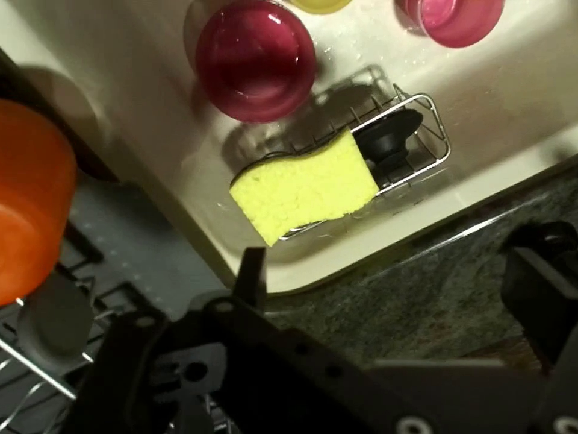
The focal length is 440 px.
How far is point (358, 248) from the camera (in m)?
0.396
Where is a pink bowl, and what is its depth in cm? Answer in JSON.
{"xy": [257, 65], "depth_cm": 47.5}
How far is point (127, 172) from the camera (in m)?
0.341
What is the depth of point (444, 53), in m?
0.491
